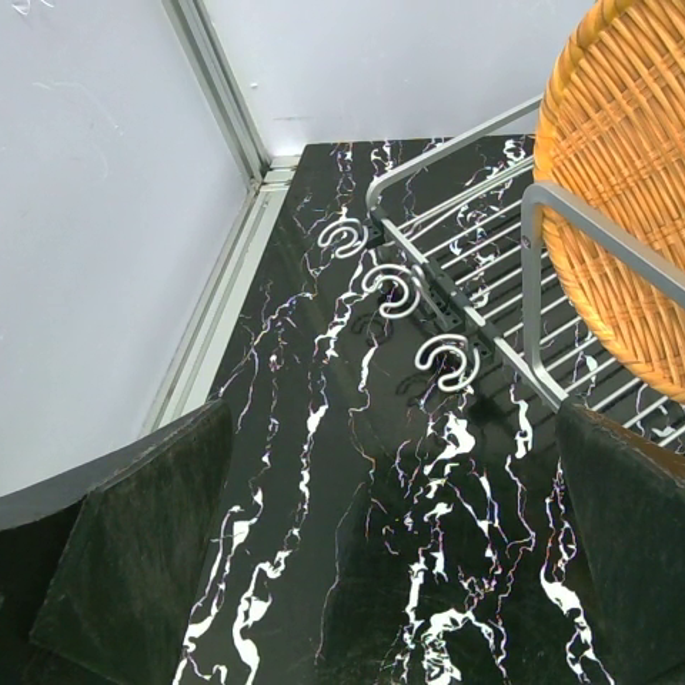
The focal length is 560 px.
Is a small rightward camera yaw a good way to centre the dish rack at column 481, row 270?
Yes
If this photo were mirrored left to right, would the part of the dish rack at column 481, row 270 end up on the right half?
No
